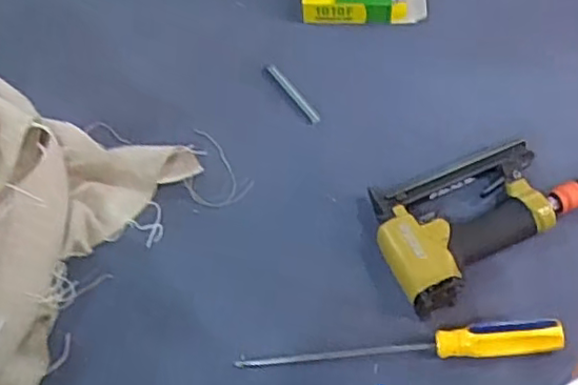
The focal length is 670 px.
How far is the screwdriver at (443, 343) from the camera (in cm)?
60.8
